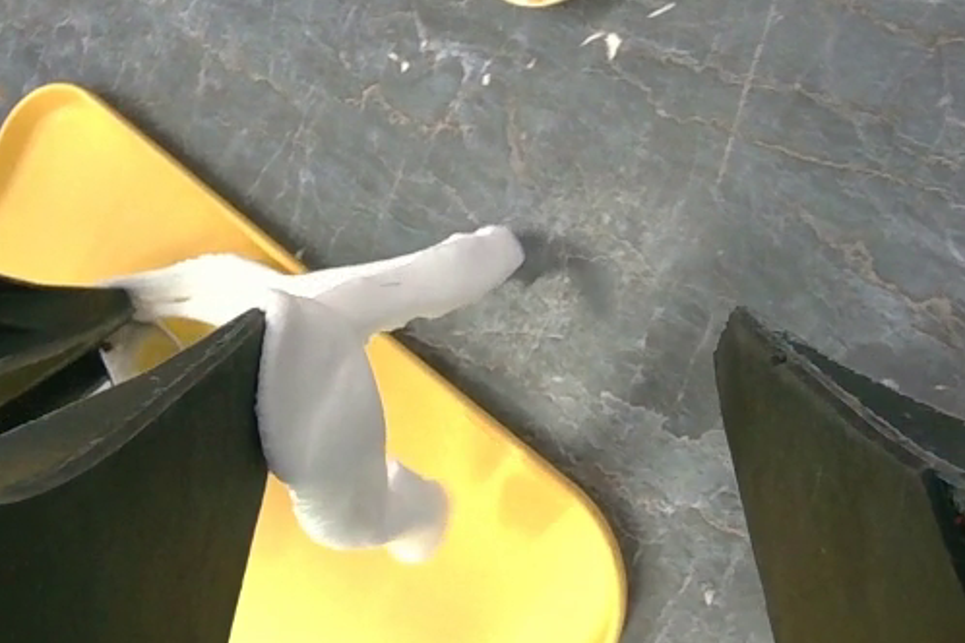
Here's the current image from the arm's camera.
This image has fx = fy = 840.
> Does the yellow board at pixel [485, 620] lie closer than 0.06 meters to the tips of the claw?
No.
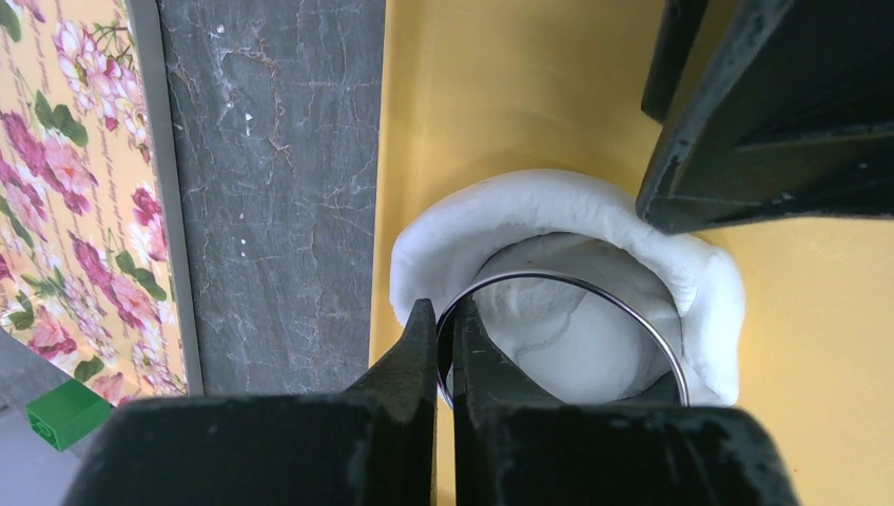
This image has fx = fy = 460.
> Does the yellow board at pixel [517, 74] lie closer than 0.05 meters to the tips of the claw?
No.
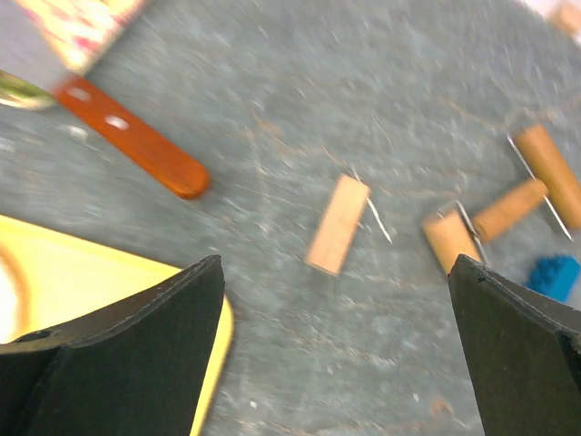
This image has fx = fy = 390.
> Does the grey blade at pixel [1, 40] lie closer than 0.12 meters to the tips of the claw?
No.
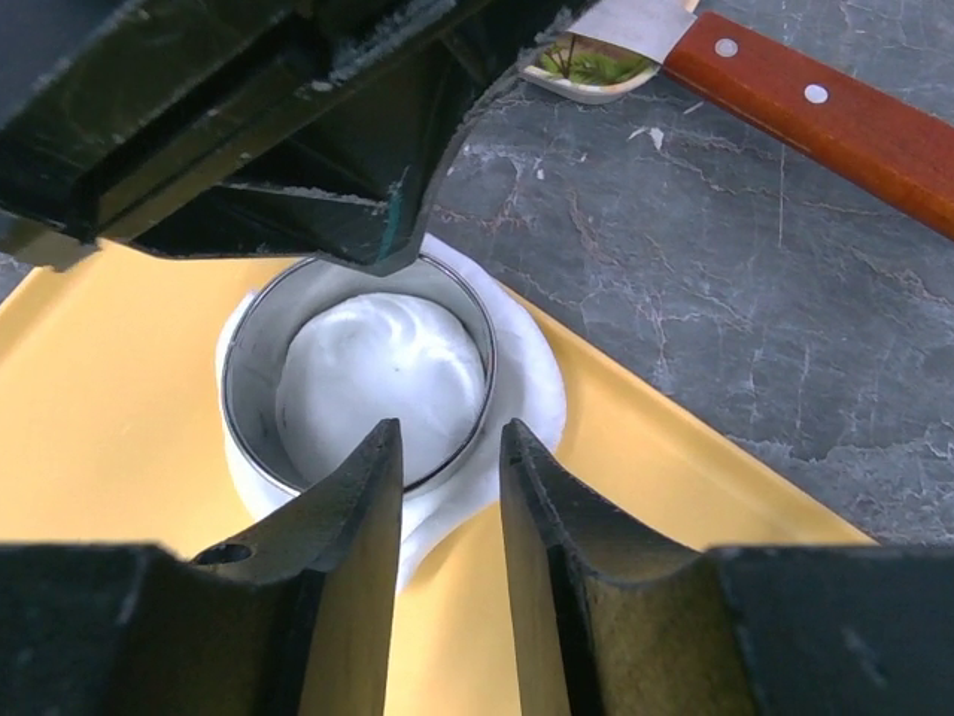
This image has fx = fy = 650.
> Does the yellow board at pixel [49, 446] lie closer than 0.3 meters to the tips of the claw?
Yes.
